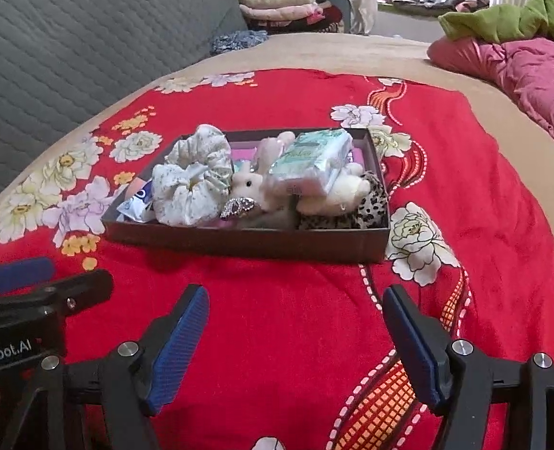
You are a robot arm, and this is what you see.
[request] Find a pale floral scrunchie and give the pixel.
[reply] x=193, y=183
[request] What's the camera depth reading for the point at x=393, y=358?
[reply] 7.4 inches
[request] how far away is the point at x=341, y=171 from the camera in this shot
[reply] 9.9 inches
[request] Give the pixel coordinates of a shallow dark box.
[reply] x=246, y=243
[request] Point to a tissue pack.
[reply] x=311, y=164
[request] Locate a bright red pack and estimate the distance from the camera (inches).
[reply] Not in this picture
